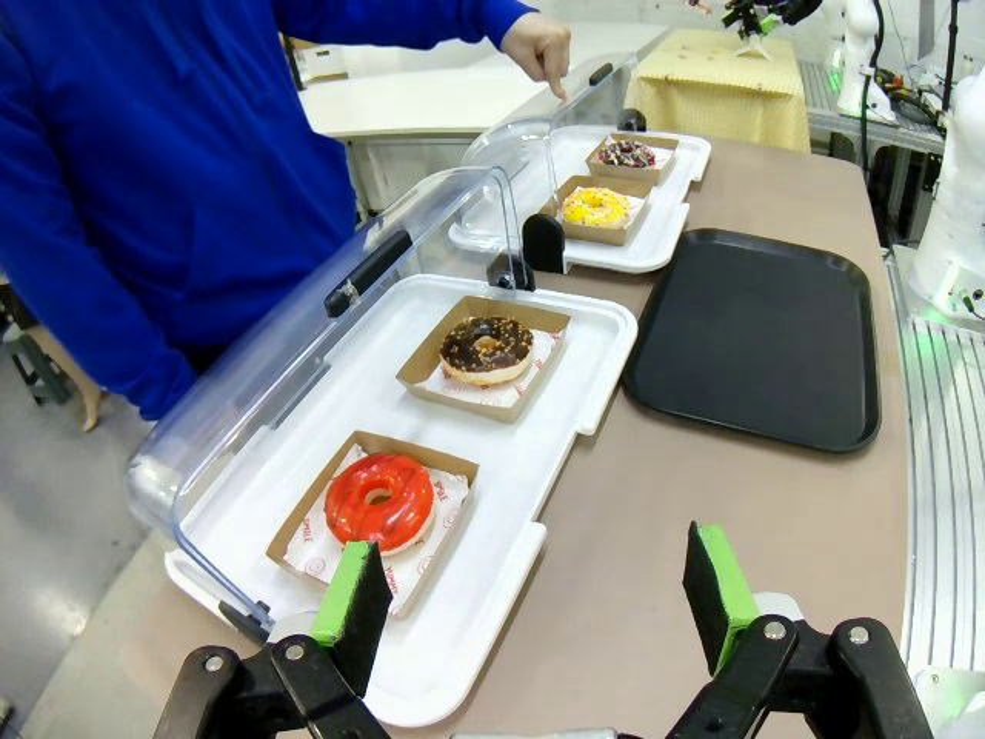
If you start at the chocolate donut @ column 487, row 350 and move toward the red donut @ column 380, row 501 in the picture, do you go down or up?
down
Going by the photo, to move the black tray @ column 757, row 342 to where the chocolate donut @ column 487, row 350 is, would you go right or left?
left
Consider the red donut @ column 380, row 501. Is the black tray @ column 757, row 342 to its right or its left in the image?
right
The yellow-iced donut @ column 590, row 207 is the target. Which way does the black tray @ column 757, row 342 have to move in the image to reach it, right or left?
left
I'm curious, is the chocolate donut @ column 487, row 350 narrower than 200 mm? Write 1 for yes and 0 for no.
1
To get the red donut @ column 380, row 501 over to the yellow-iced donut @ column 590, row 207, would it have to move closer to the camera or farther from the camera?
farther
